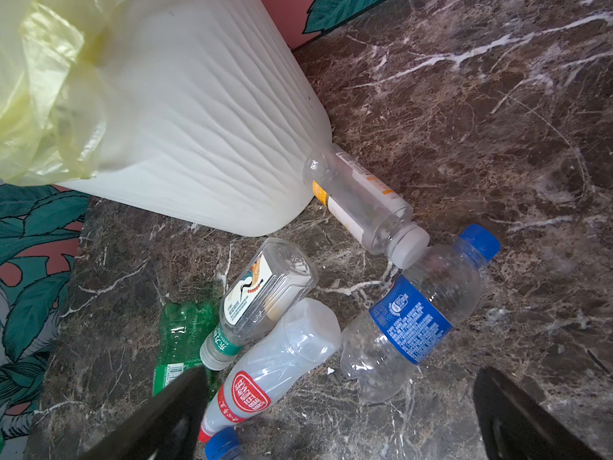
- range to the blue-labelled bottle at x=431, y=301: 20.2 centimeters
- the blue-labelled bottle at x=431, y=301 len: 15.2 centimeters
